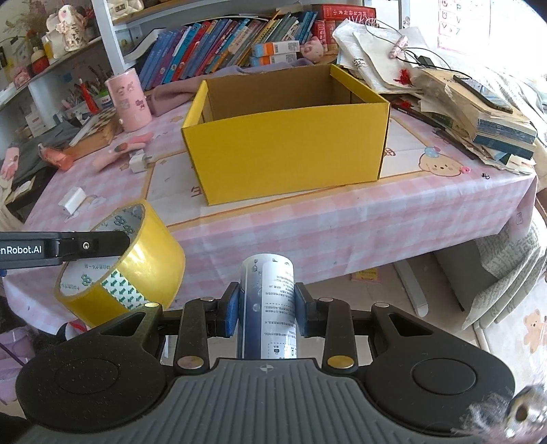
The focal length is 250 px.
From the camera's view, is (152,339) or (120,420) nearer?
(120,420)

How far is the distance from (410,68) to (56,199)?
0.888m

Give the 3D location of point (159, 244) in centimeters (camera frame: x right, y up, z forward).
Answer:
(-5.6, -0.9, 12.9)

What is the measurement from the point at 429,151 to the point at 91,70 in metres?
1.120

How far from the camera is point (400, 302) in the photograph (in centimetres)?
91.5

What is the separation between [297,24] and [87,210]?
0.798m

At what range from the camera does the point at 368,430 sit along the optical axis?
1.33 inches

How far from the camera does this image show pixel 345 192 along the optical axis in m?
0.317

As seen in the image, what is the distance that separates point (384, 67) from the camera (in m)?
0.488

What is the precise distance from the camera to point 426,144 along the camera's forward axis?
379 millimetres

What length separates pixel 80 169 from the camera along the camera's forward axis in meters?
0.487

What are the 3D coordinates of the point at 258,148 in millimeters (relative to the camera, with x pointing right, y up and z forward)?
(-6, 86, 272)

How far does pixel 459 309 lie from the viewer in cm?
81.1

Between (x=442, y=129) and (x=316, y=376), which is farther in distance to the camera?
(x=442, y=129)

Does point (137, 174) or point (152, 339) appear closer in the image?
point (152, 339)

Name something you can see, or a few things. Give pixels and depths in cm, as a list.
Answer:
- slim cylindrical bottle (270, 301): 11.5 cm
- open yellow cardboard box (287, 150): 27.8 cm
- pink checked tablecloth (342, 232): 32.7 cm

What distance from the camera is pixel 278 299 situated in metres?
0.116

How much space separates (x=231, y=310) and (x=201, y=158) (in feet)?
0.696
